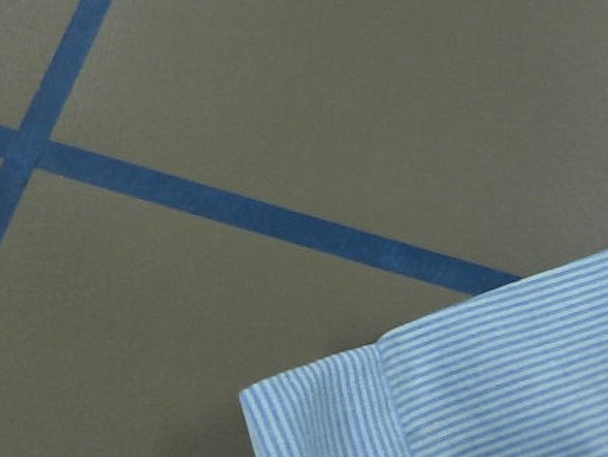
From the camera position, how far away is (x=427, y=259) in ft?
0.641

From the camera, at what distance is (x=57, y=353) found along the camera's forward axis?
18.5 cm

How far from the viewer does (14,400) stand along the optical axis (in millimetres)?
181

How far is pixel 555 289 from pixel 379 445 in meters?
0.070

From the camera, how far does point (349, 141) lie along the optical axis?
205 mm

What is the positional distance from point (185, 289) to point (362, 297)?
52 mm

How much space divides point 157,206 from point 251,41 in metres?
0.064

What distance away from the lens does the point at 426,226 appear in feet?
0.651

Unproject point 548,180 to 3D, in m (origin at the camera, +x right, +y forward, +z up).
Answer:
(0.078, 0.204, 0.015)

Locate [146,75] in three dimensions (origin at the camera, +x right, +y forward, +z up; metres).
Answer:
(-0.051, 0.208, 0.049)

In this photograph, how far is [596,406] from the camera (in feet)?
0.596

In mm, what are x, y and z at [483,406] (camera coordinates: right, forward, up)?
(49, 179, -49)

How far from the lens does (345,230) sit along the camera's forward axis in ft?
0.646

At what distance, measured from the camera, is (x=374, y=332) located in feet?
0.622

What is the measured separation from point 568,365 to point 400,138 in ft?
0.275

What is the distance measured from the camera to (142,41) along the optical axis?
21.1cm

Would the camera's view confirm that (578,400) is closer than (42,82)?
Yes

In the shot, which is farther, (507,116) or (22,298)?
(507,116)

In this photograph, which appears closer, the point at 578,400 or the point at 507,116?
the point at 578,400
